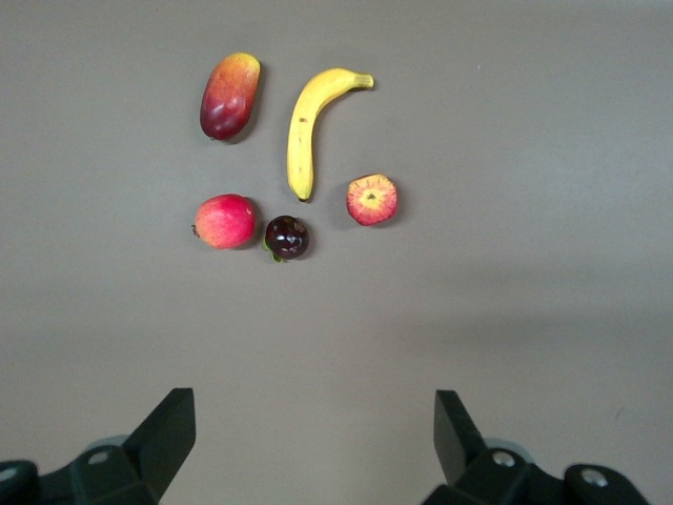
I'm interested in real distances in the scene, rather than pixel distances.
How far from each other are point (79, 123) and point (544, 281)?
71.6 cm

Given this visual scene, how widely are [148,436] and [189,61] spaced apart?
59.7cm

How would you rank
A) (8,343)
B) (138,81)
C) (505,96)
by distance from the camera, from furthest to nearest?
(8,343) > (138,81) > (505,96)

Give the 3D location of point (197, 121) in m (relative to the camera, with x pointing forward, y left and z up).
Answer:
(0.590, 0.207, 0.197)

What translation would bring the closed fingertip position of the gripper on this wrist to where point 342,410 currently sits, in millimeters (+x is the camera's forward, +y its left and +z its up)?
(444, -14, -168)

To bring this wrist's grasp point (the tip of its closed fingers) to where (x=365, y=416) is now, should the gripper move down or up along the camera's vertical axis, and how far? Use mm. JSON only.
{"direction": "down", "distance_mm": 175}

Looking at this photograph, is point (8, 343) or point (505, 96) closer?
point (505, 96)

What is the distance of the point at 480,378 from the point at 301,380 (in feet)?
0.86

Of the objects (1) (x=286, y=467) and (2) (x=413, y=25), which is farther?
(1) (x=286, y=467)

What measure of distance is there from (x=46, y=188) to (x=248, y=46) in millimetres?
373

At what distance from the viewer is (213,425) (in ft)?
2.05

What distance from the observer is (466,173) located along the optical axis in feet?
1.86

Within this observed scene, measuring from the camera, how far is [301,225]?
1.814 ft

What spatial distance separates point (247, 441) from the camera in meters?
0.62

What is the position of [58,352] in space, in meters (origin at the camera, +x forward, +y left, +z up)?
(0.633, 0.441, -0.150)

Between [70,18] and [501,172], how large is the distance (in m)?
0.66

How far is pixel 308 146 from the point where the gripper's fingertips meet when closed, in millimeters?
438

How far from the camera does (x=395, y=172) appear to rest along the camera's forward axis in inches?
22.63

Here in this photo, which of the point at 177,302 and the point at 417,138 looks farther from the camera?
the point at 177,302

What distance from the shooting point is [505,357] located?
58.3cm

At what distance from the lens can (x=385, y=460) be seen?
61.0 centimetres

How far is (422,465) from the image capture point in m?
0.61

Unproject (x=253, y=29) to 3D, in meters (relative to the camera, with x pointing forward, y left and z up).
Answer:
(0.575, 0.122, 0.322)

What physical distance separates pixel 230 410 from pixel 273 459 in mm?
100

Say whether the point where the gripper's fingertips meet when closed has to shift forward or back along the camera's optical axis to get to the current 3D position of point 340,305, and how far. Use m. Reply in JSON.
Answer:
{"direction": "forward", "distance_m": 0.431}

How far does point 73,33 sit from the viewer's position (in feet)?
1.95

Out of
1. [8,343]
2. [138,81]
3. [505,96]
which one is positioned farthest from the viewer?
[8,343]
